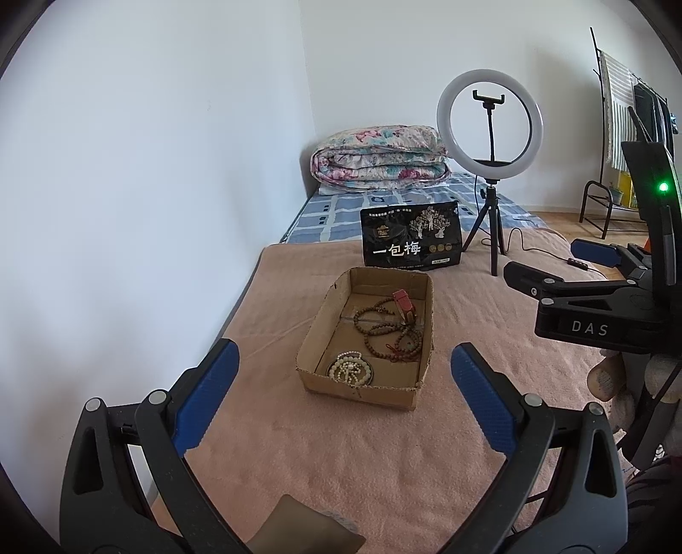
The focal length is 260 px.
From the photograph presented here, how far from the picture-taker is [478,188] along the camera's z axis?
125.1cm

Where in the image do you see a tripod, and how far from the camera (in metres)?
[490, 124], 0.438 metres

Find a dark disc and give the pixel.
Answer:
(351, 371)

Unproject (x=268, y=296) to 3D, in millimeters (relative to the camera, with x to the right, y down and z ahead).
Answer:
(-166, 62, 571)

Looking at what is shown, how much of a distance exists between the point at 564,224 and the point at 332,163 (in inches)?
70.59

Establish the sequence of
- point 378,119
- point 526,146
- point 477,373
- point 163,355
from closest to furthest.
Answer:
point 477,373
point 163,355
point 526,146
point 378,119

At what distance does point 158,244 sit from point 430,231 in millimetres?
549

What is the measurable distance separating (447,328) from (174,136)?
59.6cm

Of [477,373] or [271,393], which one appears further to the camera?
[271,393]

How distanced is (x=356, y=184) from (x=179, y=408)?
129.6cm

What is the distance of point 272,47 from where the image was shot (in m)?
0.759

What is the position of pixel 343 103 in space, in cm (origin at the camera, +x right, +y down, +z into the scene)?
(0.8, -107.0, 146.7)

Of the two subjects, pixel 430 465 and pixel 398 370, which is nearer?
pixel 430 465

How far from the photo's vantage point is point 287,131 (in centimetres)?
99.8

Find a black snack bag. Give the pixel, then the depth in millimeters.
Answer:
[411,241], 584 millimeters

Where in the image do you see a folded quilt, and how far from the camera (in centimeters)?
(380, 158), 121.6 centimeters

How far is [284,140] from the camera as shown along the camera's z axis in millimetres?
952

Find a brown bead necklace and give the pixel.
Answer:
(390, 330)

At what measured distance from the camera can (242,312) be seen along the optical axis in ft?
1.731

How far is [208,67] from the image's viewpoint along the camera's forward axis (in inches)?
15.76

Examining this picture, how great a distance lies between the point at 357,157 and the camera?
3.974ft

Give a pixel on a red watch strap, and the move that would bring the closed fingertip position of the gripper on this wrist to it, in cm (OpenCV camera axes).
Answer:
[404,304], offset (9.9, 2.2, 28.2)

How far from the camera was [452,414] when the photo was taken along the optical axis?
0.292 metres
